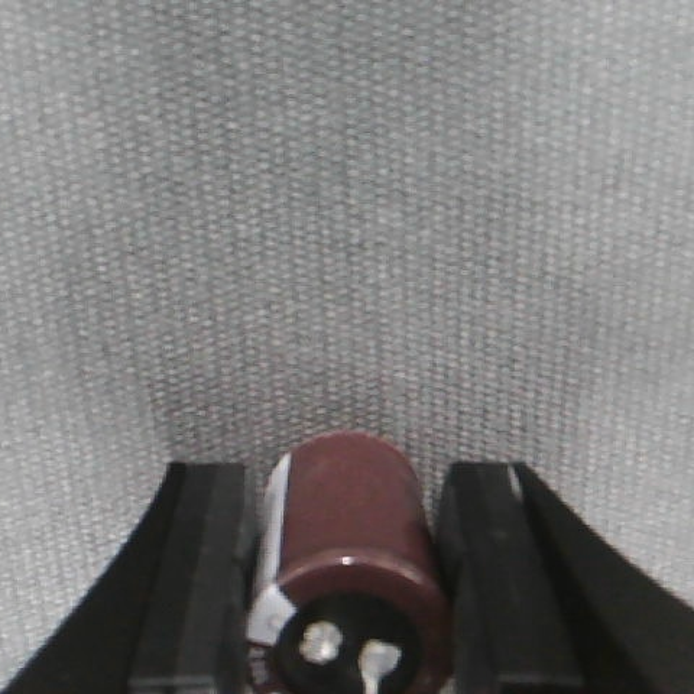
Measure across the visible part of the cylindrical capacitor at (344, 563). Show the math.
Real size: about 2.4 cm
Edge pixels: (259, 563), (435, 563)
Size in the image = 435 - 259 = 176 px
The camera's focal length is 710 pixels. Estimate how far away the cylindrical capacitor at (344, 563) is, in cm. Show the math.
Distance from the camera = focal length * real size / size in the image = 710 * 2.4 / 176 = 9.7 cm
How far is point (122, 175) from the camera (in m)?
0.115
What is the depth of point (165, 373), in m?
0.124
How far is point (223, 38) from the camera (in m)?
0.110
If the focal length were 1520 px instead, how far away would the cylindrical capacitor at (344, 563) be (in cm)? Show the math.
Distance from the camera = focal length * real size / size in the image = 1520 * 2.4 / 176 = 20.7 cm
